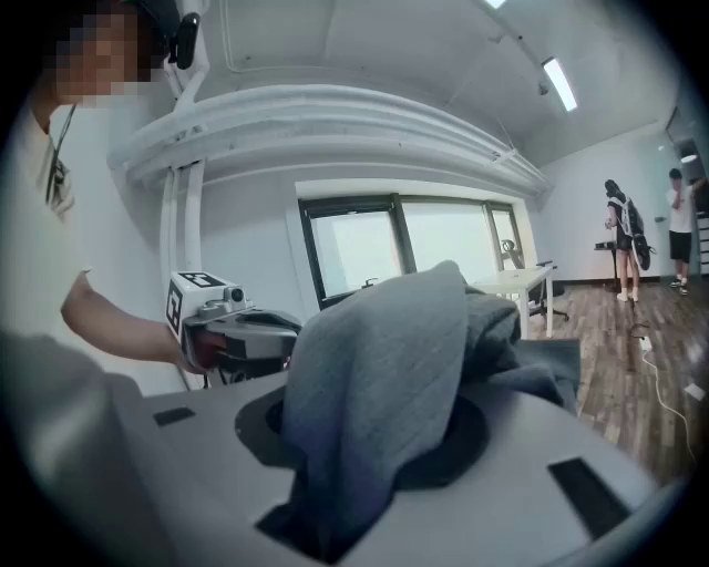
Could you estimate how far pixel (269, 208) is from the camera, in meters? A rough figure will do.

Approximately 1.02 meters

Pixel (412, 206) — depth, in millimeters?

Approximately 1729 millimeters

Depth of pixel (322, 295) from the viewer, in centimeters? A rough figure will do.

Approximately 138 centimeters

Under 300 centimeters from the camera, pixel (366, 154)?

Yes

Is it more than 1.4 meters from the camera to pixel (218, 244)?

No

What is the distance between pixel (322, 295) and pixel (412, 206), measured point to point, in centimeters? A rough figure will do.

Approximately 136 centimeters

